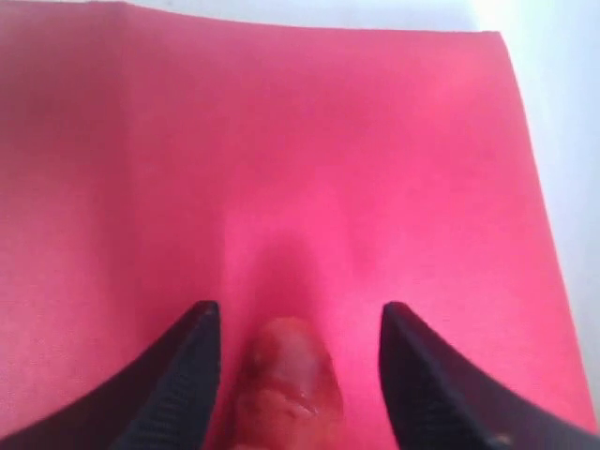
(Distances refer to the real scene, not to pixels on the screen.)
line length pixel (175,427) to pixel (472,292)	10 centimetres
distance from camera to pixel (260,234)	14 centimetres
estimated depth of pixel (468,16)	20 centimetres
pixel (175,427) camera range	8 centimetres
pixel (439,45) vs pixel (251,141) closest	pixel (251,141)
